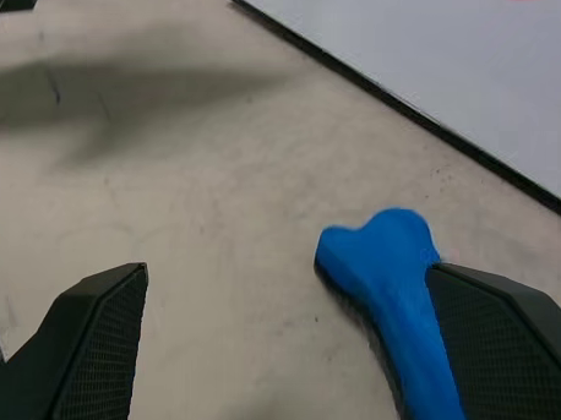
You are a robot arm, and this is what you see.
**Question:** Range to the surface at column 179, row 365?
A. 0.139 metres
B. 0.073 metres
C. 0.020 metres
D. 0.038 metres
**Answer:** A

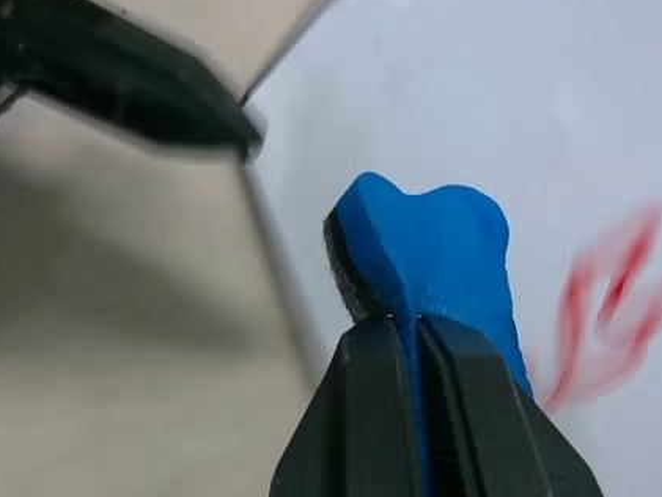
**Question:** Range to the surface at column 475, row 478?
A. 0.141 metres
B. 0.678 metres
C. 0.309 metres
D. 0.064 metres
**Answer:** D

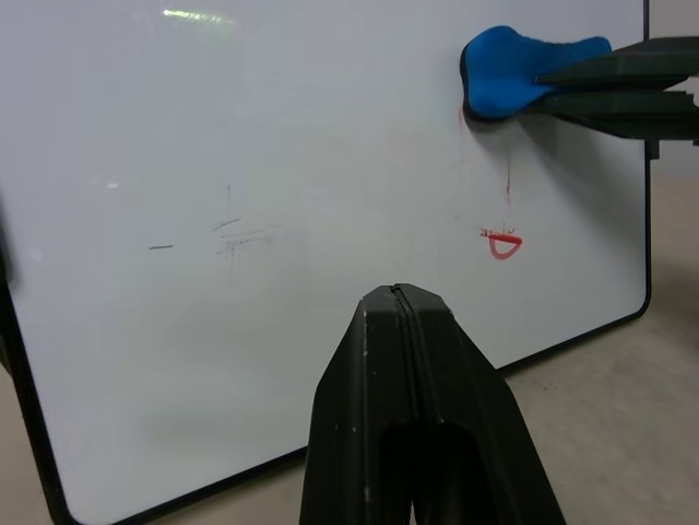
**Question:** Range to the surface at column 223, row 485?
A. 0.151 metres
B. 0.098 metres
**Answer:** A

